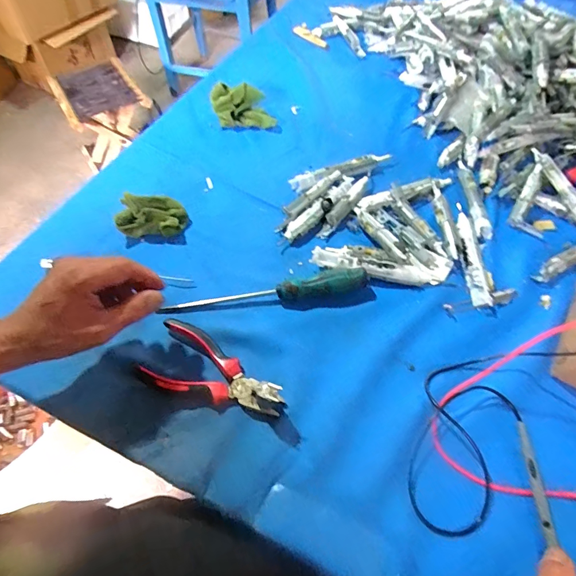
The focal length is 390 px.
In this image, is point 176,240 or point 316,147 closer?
point 176,240

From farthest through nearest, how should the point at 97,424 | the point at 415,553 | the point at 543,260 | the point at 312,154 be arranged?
the point at 312,154
the point at 543,260
the point at 97,424
the point at 415,553

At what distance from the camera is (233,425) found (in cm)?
39.2

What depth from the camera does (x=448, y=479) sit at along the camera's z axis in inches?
14.48

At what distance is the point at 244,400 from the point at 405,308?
216 mm

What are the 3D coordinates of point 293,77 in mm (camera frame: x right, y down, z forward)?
(11, -411, 761)

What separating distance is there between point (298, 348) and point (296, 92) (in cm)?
52.2

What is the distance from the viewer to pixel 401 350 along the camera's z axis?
439 mm

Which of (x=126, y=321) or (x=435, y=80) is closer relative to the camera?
(x=126, y=321)

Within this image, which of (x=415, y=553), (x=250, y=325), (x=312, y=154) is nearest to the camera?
(x=415, y=553)

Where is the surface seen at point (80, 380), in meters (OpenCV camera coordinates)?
(-0.224, 0.100, 0.422)

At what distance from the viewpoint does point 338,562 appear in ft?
1.105

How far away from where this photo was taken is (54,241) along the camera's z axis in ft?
1.724

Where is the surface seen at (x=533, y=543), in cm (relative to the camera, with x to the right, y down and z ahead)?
(20.9, 21.8, 33.3)

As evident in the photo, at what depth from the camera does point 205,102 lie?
0.671 metres

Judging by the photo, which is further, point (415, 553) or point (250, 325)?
point (250, 325)

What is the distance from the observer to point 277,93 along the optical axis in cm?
71.9

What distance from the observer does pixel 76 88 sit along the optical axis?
140.3cm

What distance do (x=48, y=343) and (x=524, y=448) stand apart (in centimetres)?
45.1

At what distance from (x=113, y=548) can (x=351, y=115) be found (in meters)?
0.689

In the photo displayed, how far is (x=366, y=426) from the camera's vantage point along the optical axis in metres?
0.394

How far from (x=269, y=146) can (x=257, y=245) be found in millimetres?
214

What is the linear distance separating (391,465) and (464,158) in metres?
0.468
